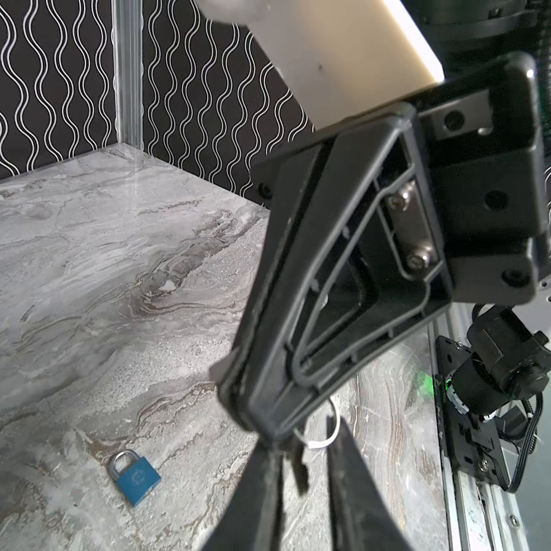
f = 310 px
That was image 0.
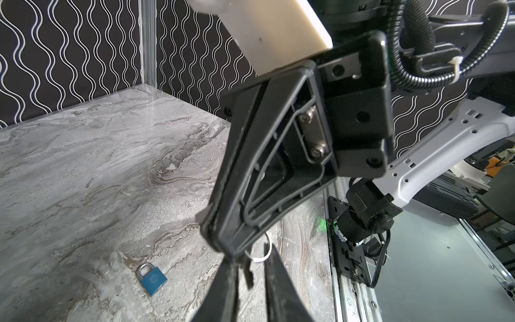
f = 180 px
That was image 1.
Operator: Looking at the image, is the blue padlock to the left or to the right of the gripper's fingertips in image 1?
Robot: left
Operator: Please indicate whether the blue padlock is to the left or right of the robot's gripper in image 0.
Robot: left
